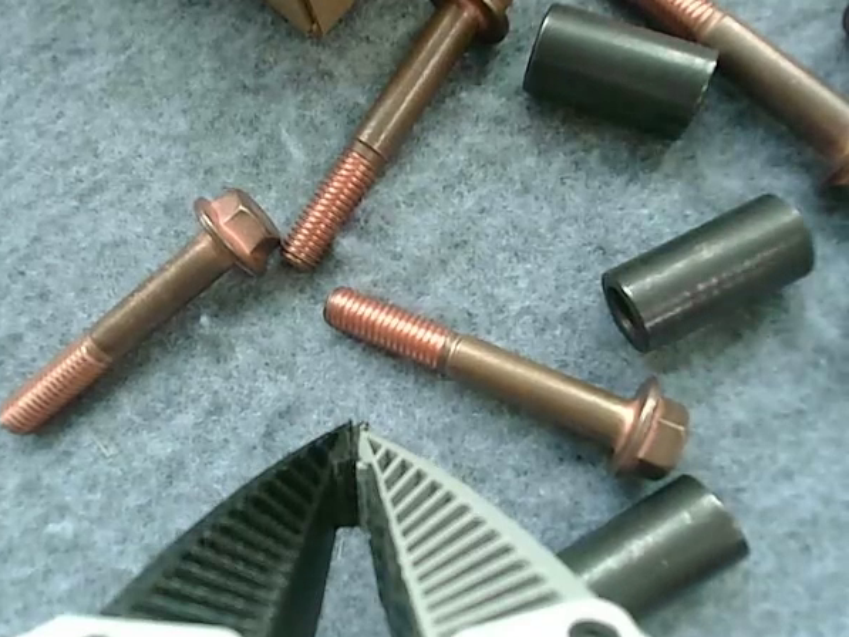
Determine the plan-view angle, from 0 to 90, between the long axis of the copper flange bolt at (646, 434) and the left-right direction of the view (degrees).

Approximately 18 degrees

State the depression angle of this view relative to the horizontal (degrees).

Approximately 81 degrees

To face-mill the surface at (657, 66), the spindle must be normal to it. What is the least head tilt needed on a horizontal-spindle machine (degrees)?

Approximately 86 degrees

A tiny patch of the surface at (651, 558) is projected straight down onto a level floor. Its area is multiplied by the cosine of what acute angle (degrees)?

Approximately 9 degrees

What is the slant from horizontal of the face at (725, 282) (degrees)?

Approximately 17 degrees

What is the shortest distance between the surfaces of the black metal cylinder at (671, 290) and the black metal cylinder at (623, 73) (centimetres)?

Approximately 2.0 cm

